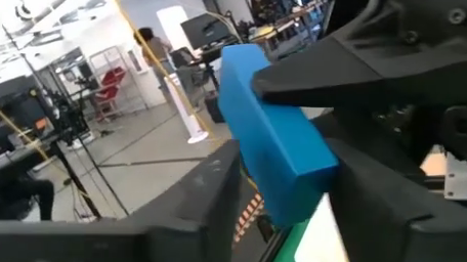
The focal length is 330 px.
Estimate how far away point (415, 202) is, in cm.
6.5
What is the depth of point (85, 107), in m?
5.403
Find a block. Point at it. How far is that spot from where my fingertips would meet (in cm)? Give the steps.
Where the fingertips would meet: at (281, 159), depth ≈ 11.0 cm
Block: at (272, 141), depth ≈ 9.5 cm
Ahead = object depth - fingertip depth = 9.5 - 11.0 = -1.5 cm
Right of the fingertips ≈ -0.4 cm
Down from the fingertips ≈ -0.8 cm
Distance = sqrt(ahead^2 + right^2 + down^2) = sqrt((-1.5)^2 + (-0.4)^2 + (-0.8)^2) = 1.7 cm
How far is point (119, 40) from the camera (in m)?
5.476
